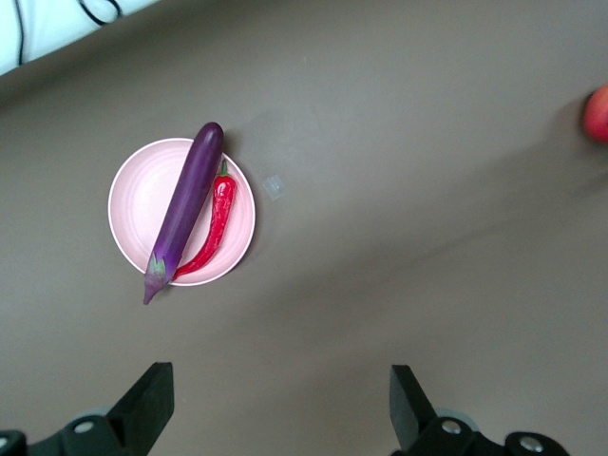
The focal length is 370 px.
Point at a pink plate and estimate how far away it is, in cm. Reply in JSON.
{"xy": [144, 182], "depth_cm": 50.2}
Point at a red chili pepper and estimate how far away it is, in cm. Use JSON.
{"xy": [224, 185], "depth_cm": 48.3}
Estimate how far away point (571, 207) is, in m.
0.501
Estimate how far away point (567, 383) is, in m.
0.535
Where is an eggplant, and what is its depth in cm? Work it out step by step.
Location: (203, 157)
Endpoints: (153, 296), (216, 124)
Size in the image = √((216 - 153)² + (296 - 124)²) = 183 px
Real size ≈ 23.7 cm
Depth = focal length · real size / size in the image = 370 · 23.7 / 183 = 47.9 cm
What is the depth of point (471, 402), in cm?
54.2
